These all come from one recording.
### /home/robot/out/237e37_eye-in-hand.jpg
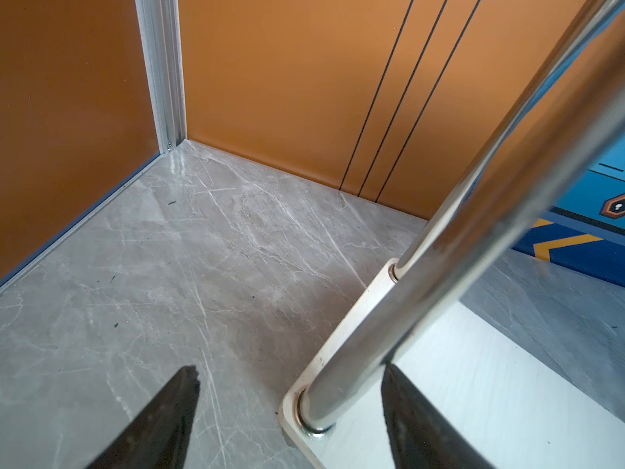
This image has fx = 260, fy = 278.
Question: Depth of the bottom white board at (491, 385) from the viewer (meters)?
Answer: Roughly 0.236 m

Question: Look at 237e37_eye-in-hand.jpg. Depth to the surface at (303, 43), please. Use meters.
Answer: Roughly 0.377 m

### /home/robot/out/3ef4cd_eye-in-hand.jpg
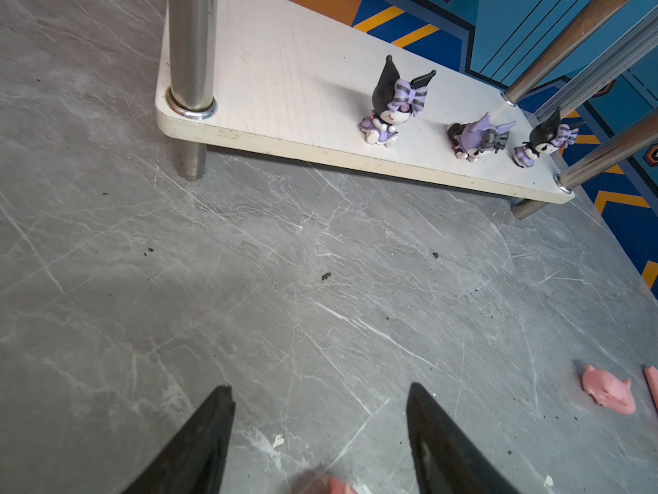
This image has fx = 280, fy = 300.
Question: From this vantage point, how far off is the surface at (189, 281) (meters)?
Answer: Roughly 0.194 m

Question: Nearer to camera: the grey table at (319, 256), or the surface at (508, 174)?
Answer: The grey table at (319, 256)

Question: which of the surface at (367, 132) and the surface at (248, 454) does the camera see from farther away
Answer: The surface at (367, 132)

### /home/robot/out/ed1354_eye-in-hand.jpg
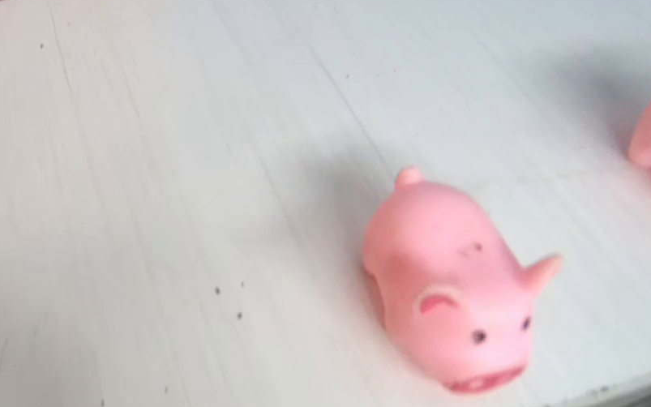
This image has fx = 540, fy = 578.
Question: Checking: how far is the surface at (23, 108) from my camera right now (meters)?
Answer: Roughly 0.173 m

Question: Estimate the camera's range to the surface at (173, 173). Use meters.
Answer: Roughly 0.170 m

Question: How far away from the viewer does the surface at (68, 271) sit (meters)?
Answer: Roughly 0.143 m

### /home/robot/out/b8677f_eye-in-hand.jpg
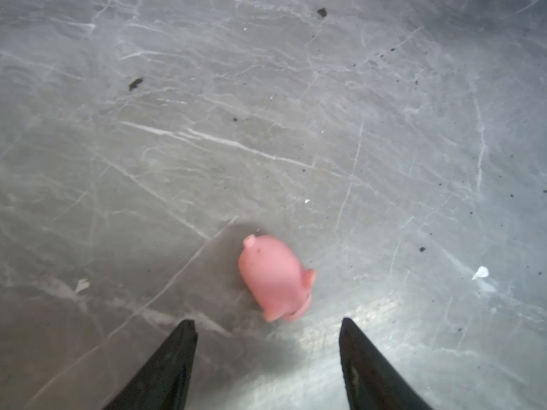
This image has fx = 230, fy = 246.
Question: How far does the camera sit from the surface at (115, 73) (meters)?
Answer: Roughly 0.143 m

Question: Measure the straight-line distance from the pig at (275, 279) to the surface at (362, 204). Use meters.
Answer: Roughly 0.079 m

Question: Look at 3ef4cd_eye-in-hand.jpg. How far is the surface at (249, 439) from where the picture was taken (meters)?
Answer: Roughly 0.172 m

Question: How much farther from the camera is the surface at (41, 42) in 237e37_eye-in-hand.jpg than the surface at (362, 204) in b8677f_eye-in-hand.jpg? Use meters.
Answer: 0.080 m

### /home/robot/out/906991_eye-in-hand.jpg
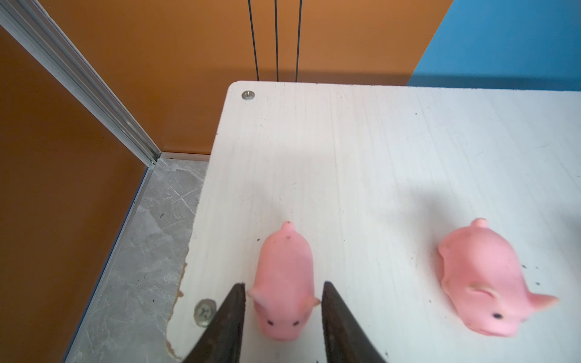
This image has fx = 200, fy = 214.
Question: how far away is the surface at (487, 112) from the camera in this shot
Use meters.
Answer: Roughly 0.176 m

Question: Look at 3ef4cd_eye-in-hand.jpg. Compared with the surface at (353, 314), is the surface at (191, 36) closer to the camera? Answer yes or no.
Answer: Yes

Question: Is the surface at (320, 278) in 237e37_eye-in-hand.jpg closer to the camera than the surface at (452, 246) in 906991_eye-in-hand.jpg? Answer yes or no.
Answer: No

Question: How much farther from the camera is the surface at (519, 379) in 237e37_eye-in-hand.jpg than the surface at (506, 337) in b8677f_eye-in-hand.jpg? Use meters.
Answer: 0.096 m

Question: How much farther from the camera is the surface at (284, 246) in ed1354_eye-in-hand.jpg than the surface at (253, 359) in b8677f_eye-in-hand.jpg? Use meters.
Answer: 0.031 m

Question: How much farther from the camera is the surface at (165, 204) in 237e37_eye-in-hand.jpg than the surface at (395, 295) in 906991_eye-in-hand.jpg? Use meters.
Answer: 0.242 m

